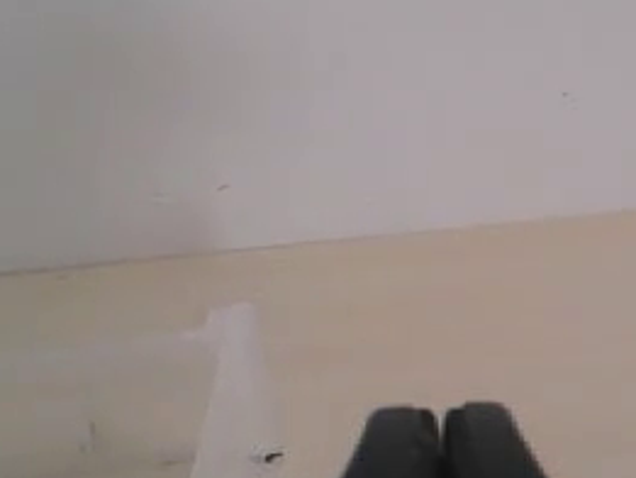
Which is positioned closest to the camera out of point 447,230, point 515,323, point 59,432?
point 59,432

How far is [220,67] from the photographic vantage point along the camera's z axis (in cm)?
67.0

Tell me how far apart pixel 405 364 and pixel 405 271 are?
9.9 centimetres

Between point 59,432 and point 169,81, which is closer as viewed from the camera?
point 59,432

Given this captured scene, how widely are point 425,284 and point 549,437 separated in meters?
0.16

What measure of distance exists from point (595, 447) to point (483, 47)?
0.811 ft

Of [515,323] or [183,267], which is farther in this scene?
[183,267]

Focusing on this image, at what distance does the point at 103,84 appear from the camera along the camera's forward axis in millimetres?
680

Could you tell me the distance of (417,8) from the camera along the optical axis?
2.112 feet

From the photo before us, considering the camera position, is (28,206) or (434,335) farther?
(28,206)

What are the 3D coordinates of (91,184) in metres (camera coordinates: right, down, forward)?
(-0.132, -0.033, 0.716)

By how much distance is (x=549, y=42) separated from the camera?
0.65 m

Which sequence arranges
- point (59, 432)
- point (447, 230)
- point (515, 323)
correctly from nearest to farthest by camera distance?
point (59, 432)
point (515, 323)
point (447, 230)

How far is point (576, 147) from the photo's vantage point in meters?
0.69

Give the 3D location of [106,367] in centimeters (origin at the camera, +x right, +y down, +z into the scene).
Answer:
(-8.3, 5.0, 49.1)

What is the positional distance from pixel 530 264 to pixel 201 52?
0.22 meters

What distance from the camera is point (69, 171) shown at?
712 millimetres

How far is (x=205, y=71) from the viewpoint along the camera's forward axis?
0.67 m

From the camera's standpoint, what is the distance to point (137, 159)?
0.71m

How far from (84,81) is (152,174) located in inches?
2.66

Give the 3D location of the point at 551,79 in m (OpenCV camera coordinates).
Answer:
(0.131, -0.090, 0.662)

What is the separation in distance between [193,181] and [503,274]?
0.19 meters

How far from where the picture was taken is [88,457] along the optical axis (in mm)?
522
